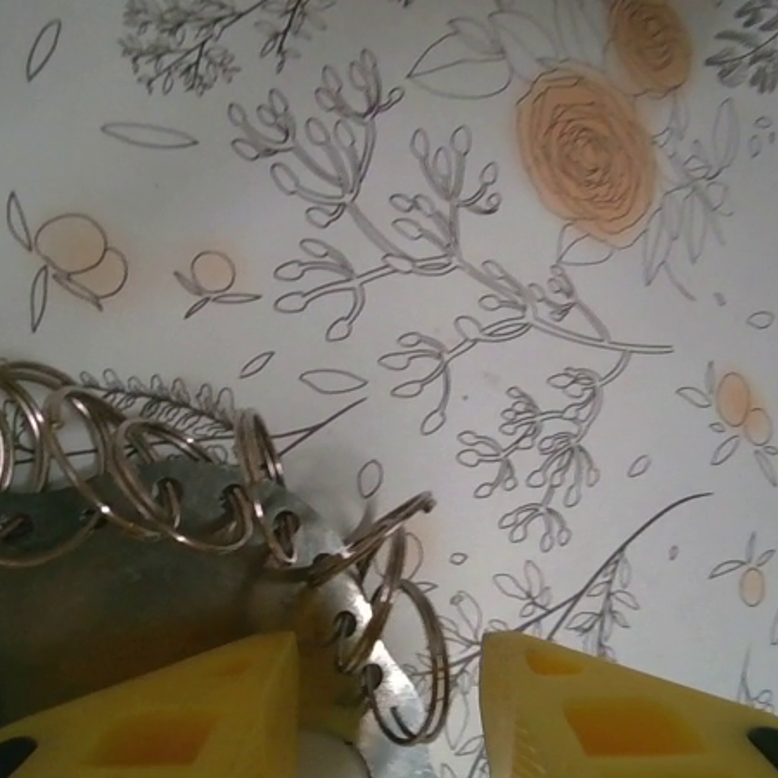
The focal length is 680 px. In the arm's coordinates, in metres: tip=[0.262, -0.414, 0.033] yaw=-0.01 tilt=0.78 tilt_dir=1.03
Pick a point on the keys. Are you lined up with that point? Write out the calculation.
Keys: at (166, 493)
Where the gripper would land, going straight down: (351, 650)
Gap right in the image ≈ -0.029 m
Gap up in the image ≈ 0.024 m
Image right, in the arm's axes = (cos(yaw), sin(yaw)) = (cos(-0.01), sin(-0.01)) = (1.000, -0.010)
Image up, in the arm's axes = (-sin(yaw), cos(yaw)) = (0.010, 1.000)
Move = gap right · image right + gap up · image up = -0.029 · (1.000, -0.010) + 0.024 · (0.010, 1.000) = (-0.029, 0.024) m
New position = tip + move = (0.262, -0.414) + (-0.029, 0.024) = (0.233, -0.390) m
Length of the move = √((-0.029)² + 0.024²) = 0.038 m
Lined up (within 0.02 m)? 0.038 ≥ 0.02, so no
